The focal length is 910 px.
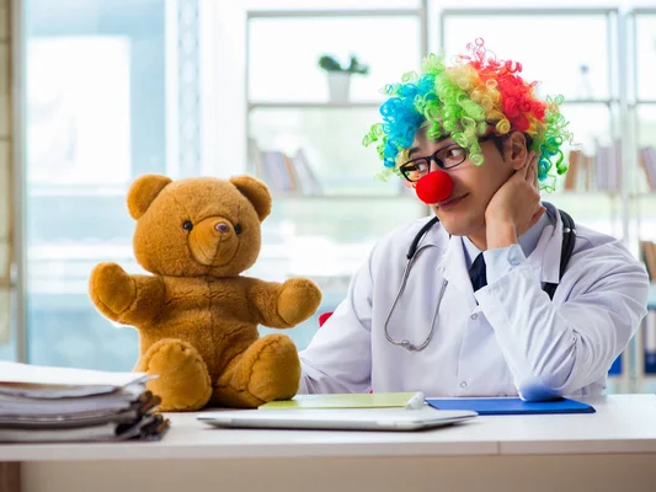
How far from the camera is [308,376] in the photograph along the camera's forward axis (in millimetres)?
1793

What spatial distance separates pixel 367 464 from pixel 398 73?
313 cm

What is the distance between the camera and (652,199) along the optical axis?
4115 mm

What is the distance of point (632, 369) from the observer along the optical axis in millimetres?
4015

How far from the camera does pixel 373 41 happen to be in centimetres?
414

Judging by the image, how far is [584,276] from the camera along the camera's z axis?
178 cm

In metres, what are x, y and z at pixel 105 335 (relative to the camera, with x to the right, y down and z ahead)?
(-1.18, 0.47, 4.78)

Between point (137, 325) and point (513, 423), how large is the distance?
590mm

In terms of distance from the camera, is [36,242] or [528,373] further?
[36,242]

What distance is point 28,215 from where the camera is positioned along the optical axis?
14.6 feet

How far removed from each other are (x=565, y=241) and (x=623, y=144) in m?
2.38

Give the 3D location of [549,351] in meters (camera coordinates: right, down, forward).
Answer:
(0.38, 0.18, 1.56)

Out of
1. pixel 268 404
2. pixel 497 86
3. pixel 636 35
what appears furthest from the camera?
pixel 636 35

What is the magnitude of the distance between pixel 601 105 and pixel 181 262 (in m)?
3.09

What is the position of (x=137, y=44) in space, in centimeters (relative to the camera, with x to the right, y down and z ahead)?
(-98, -104, 467)

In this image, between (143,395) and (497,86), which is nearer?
(143,395)

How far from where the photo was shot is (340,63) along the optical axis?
4.09 meters

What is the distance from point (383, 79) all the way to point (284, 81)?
45cm

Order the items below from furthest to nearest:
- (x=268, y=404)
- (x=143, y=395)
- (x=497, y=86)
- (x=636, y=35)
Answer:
(x=636, y=35) → (x=497, y=86) → (x=268, y=404) → (x=143, y=395)

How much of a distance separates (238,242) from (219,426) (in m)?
0.34

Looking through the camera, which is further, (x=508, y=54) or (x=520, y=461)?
(x=508, y=54)

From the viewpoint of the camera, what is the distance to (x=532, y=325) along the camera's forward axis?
5.24 feet

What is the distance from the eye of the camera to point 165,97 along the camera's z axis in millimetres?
4674
